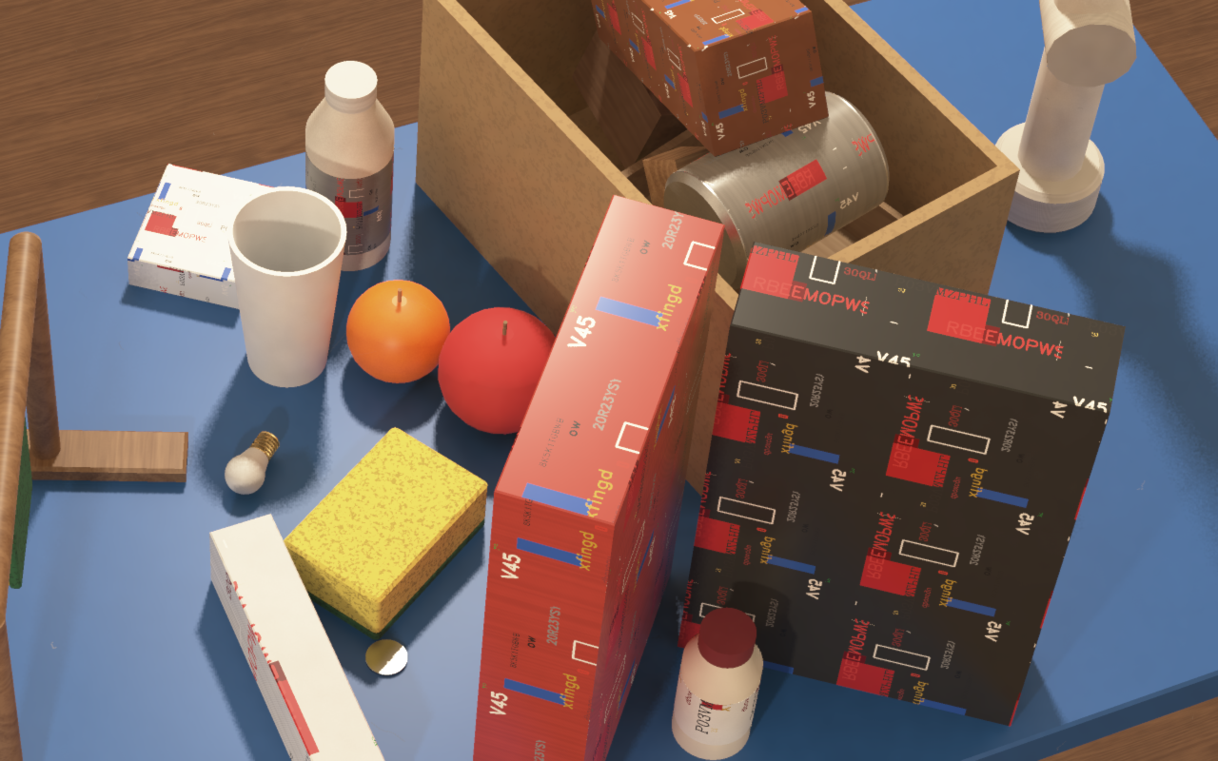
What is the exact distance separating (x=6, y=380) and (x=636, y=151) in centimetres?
45.5

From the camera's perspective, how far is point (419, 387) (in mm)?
1919

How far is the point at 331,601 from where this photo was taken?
71.06 inches

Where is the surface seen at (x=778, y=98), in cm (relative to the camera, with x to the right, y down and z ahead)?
(9.4, -15.6, 180.0)

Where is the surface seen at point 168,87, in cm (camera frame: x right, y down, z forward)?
(-41.6, -27.6, 307.6)

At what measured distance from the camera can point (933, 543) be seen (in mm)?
1692

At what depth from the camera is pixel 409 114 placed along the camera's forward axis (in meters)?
3.08

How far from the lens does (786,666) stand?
5.929ft

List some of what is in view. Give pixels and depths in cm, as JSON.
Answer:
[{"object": "box", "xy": [189, 236], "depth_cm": 194.5}]

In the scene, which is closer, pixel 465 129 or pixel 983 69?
pixel 465 129

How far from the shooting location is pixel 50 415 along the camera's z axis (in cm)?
182.2

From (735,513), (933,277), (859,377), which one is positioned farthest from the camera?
(933,277)

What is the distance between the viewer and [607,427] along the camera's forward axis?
1529 mm

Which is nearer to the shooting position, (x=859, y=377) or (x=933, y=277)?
(x=859, y=377)

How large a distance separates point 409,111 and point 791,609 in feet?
4.59

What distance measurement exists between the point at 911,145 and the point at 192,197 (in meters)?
0.43

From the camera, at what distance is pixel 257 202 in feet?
6.09

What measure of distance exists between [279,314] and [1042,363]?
474 mm
